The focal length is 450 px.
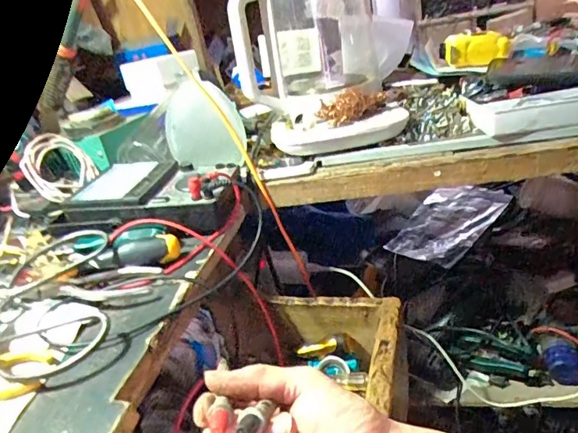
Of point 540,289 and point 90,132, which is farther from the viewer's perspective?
point 540,289

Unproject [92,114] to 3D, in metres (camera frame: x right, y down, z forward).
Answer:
(-0.257, -0.134, 0.594)

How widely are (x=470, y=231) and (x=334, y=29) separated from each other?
1.367ft

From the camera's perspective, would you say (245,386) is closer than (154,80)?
Yes

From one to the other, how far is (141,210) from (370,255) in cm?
51.8

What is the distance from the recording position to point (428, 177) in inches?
19.34

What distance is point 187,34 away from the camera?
980 mm

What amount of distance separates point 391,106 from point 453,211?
13.69 inches

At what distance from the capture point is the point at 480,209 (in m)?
0.83

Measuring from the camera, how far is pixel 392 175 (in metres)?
0.50

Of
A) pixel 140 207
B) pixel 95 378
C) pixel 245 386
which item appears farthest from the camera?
pixel 140 207

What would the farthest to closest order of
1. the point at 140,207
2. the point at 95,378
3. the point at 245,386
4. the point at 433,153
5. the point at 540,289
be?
the point at 540,289 > the point at 433,153 > the point at 140,207 > the point at 95,378 > the point at 245,386

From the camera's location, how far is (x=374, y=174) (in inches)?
19.84

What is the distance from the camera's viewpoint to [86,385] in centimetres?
30.4

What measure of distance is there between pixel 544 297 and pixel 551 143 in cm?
34.8

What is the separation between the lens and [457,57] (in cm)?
57.7

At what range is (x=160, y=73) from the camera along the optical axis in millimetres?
723

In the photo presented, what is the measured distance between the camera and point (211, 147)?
56.6cm

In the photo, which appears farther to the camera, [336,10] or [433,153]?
[336,10]

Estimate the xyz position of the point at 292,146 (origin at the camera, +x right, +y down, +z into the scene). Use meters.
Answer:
(0.005, -0.082, 0.534)

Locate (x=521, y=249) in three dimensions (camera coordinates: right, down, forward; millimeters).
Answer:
(383, 55, 749)

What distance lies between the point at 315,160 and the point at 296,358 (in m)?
0.23

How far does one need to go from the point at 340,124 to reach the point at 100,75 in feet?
1.87
